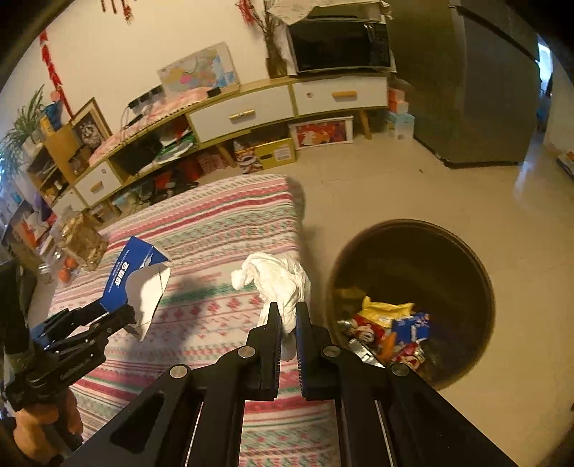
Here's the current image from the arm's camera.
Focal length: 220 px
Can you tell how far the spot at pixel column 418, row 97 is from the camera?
About 764 millimetres
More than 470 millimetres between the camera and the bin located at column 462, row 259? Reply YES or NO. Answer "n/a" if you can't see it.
NO
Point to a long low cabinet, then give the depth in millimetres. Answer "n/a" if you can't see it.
column 250, row 111, 832 millimetres
